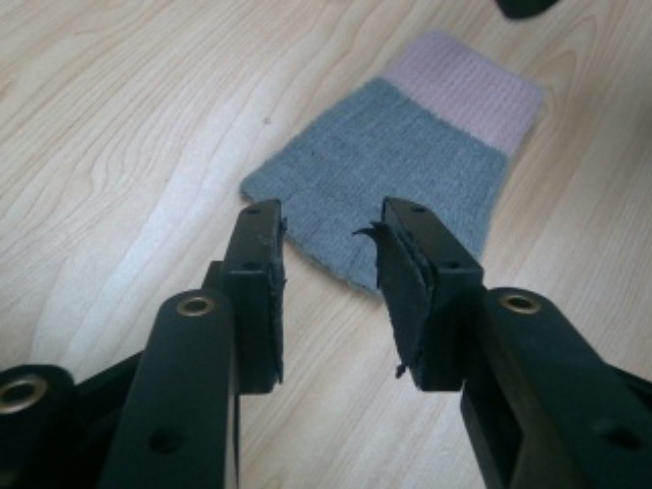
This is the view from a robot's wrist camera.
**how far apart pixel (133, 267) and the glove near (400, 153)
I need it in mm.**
approx. 144 millimetres

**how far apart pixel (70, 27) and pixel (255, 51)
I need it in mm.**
approx. 107 millimetres

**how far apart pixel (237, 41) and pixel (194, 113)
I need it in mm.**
approx. 57 millimetres

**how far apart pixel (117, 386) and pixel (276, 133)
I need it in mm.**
approx. 185 millimetres

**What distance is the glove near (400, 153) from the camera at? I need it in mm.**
approx. 234 millimetres

